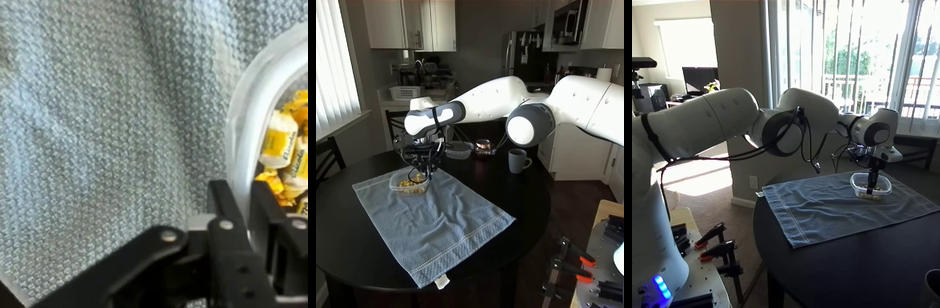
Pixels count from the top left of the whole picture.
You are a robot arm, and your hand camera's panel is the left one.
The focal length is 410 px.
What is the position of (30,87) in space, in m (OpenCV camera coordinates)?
(-0.062, -0.033, 0.211)

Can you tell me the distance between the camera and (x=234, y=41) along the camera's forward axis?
20.2 centimetres

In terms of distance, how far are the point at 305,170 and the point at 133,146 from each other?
0.088 m

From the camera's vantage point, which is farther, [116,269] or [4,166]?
[4,166]

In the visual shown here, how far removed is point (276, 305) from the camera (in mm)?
84

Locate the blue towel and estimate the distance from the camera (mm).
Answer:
(88, 110), 215 mm

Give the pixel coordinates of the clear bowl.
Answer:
(255, 87)

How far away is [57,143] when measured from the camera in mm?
219

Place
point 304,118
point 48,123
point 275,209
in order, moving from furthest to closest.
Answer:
point 48,123
point 304,118
point 275,209

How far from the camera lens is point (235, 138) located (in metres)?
0.164

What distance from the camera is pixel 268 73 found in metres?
0.153

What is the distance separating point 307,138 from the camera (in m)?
0.196

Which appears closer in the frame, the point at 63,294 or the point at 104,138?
the point at 63,294

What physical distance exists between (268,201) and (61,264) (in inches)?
5.58

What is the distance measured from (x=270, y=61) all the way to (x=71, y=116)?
0.353ft

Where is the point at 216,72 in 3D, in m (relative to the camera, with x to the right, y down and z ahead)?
(0.030, -0.039, 0.200)

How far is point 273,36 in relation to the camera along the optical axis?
0.657 feet

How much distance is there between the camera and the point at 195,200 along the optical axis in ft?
0.738

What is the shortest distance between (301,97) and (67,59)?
0.380 feet
